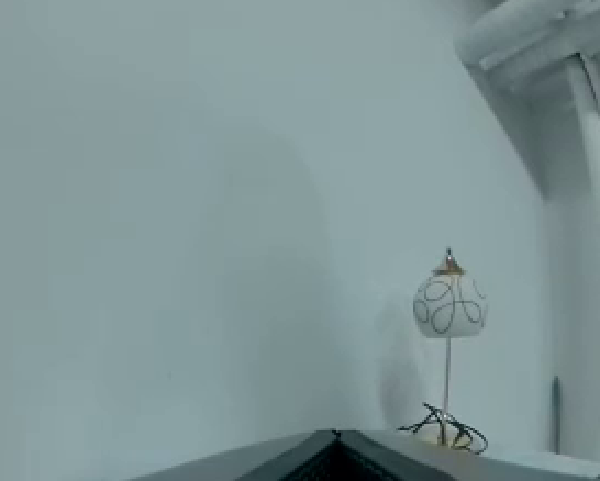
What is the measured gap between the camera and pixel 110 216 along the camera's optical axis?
524mm

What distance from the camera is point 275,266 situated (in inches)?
25.02

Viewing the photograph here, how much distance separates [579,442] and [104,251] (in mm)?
1529

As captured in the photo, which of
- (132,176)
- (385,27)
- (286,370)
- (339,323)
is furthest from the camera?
(385,27)

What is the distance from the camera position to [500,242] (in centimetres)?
97.1

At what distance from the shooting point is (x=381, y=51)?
0.88 m

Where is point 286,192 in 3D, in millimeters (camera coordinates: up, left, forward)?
(98, 27, 673)

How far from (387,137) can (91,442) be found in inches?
35.56

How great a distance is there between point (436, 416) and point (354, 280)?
1.112 ft

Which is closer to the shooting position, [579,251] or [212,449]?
[212,449]

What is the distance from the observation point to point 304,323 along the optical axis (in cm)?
63.8

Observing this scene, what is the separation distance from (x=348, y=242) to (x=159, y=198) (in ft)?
1.28

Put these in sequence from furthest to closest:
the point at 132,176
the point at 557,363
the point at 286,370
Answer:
the point at 557,363
the point at 286,370
the point at 132,176

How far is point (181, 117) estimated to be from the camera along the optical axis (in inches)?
23.83

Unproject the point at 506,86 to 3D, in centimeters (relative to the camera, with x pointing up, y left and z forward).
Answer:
(66.5, -84.4, 118.6)

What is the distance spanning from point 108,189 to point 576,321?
150.7cm

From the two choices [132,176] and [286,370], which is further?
[286,370]

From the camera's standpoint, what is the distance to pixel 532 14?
0.84 m

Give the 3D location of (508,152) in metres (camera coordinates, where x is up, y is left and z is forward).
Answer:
(0.348, -0.776, 1.101)

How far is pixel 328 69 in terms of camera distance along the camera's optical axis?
0.78 meters

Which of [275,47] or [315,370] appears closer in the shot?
[315,370]

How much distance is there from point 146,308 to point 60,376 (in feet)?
0.58

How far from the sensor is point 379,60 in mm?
870
